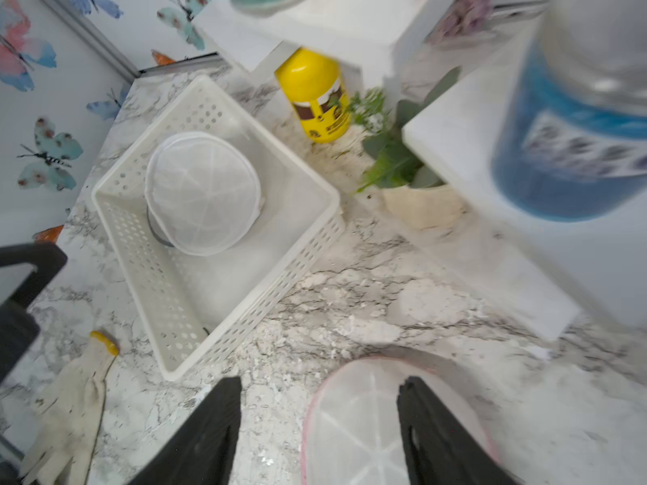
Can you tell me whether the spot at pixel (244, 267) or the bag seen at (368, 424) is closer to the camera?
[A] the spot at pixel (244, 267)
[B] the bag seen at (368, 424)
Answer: B
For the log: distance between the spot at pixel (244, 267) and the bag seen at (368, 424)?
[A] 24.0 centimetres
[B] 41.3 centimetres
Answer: A
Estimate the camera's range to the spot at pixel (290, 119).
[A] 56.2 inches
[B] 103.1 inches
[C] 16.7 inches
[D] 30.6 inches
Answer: C
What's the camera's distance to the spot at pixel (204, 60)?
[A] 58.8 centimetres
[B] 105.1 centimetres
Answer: A
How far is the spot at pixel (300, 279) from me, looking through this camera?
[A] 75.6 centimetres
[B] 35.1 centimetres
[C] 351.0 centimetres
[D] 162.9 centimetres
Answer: B
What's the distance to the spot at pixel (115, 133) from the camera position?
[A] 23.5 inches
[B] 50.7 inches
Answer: A
